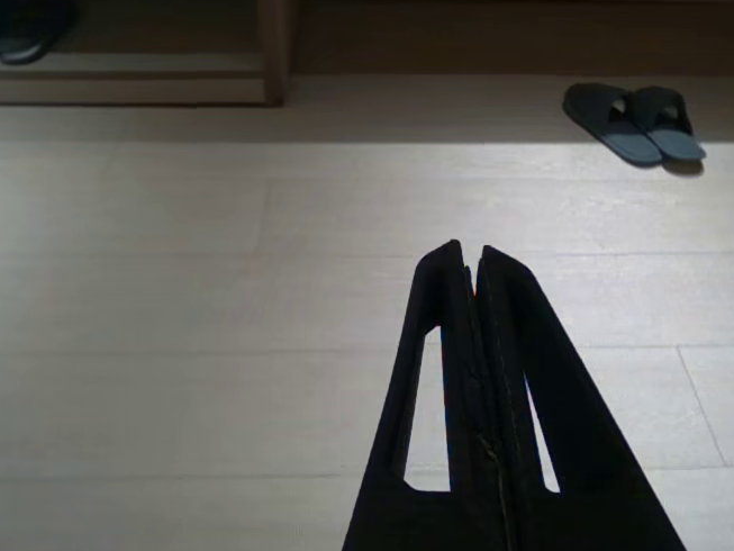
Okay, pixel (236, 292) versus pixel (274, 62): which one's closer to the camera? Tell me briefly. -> Pixel (236, 292) sits closer.
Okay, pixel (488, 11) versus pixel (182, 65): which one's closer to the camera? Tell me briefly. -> Pixel (182, 65) sits closer.
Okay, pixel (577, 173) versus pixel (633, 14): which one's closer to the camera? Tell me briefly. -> Pixel (577, 173) sits closer.
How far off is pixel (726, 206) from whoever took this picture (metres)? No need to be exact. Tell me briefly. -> Its depth is about 1.2 m.
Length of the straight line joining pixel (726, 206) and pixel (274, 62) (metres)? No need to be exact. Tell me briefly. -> Somewhere around 0.9 m.
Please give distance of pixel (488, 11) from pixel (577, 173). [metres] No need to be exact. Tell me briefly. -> Straight line: 0.7 m.
